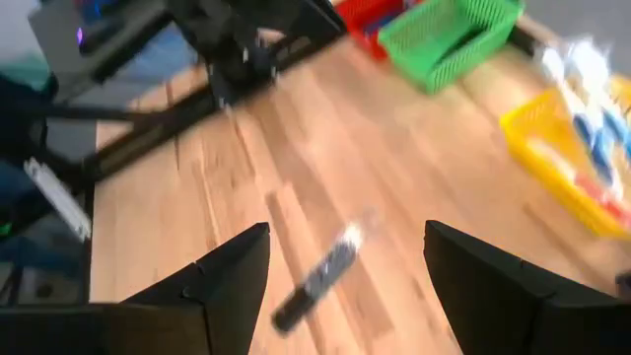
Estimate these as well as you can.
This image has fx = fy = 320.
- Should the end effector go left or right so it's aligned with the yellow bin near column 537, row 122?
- right
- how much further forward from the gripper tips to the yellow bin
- 9.9 inches
